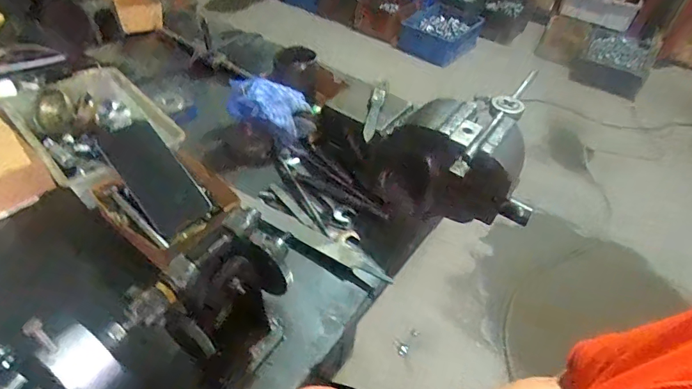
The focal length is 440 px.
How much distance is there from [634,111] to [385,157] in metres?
2.121

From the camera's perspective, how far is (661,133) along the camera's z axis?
2.110 metres

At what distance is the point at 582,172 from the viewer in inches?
81.46

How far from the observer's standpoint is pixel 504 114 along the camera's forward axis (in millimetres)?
630

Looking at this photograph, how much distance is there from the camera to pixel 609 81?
247.6 cm

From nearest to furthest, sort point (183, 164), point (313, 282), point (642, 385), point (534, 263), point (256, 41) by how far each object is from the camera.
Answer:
point (642, 385) → point (313, 282) → point (183, 164) → point (256, 41) → point (534, 263)

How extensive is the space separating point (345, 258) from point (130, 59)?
678 mm

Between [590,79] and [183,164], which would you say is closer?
[183,164]

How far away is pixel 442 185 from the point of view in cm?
65.7

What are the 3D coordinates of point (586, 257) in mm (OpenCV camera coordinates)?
(723, 190, 1336)

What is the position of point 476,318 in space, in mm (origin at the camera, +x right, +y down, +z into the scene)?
(368, 350, 1256)

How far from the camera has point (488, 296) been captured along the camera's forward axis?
4.233ft

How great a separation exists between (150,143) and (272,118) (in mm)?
192

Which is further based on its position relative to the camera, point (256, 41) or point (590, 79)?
point (590, 79)

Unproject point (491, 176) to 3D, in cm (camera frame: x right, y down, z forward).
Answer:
(20.4, -2.6, 62.3)

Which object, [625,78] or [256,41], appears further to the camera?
[625,78]

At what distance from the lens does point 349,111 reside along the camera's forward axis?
659 mm

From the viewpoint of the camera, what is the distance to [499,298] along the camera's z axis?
128.8 centimetres

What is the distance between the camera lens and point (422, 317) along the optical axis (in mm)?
1233

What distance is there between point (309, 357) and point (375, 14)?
2498 mm

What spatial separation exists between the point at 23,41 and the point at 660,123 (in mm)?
2516

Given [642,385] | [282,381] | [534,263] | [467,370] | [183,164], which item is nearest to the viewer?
[642,385]

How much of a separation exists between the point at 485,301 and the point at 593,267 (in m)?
0.349
